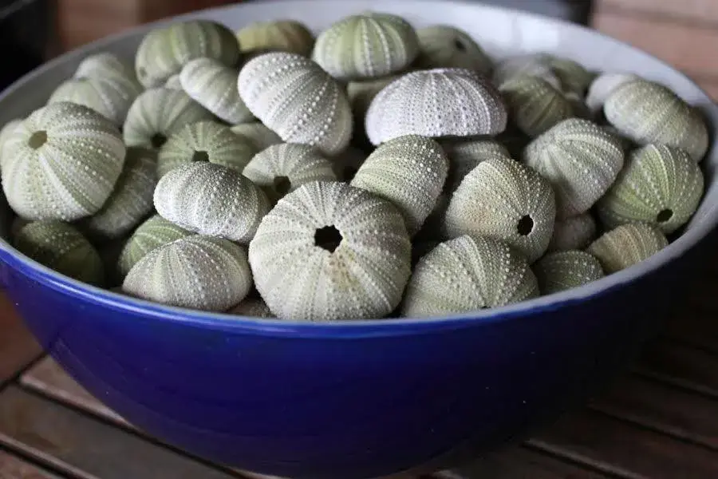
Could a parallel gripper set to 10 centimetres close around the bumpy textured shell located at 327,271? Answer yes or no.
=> Yes
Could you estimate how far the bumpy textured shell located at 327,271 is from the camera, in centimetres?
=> The bumpy textured shell located at 327,271 sits about 43 centimetres away.
